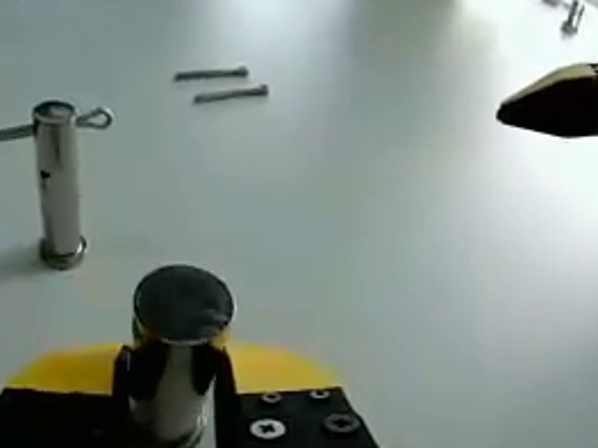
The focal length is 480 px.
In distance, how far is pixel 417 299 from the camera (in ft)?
0.655

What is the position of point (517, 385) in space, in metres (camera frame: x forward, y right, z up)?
(0.177, 0.093, -0.068)

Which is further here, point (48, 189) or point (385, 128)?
point (385, 128)

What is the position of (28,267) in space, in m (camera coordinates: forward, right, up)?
(0.156, -0.096, -0.019)

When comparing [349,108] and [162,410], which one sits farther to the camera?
[349,108]

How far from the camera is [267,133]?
26.3 cm

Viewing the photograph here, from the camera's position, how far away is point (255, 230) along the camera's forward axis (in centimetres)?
20.5

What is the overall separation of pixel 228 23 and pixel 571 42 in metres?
0.687

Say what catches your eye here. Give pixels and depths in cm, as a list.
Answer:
- plain metal pin (178, 351): 9.0 cm

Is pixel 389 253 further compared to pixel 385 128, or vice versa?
pixel 385 128

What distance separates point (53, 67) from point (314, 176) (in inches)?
6.90

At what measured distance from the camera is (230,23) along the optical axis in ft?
1.233

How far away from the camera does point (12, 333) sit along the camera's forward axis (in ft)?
0.446

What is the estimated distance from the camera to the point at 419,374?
0.172 metres

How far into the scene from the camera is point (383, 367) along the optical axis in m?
0.171

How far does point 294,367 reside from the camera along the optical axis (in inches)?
3.98

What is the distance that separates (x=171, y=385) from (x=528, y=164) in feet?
0.976

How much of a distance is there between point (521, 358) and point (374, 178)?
122 millimetres
